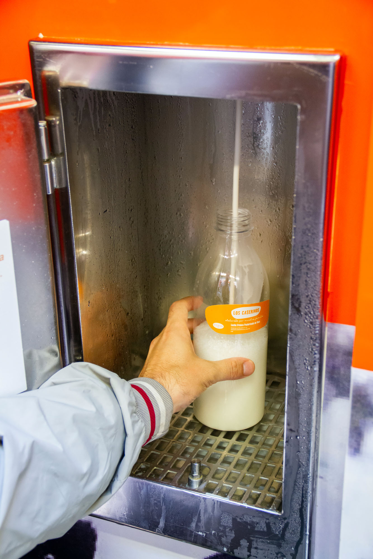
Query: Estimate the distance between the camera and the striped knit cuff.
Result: 87.9 centimetres.
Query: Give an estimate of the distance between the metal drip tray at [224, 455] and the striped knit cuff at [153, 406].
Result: 13.8 centimetres.
